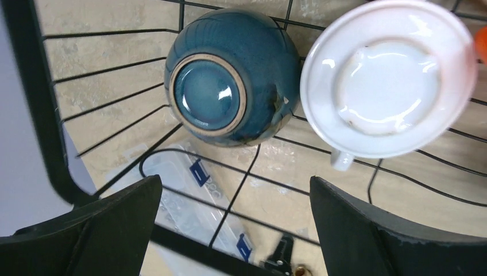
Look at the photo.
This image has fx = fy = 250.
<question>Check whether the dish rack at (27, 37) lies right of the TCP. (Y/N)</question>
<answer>N.</answer>
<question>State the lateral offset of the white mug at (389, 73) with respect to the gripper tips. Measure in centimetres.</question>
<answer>Right: 9.5 centimetres.</answer>
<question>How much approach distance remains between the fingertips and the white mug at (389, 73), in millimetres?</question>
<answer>50 millimetres.</answer>
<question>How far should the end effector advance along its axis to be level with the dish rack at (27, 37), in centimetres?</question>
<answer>4.6 centimetres.</answer>
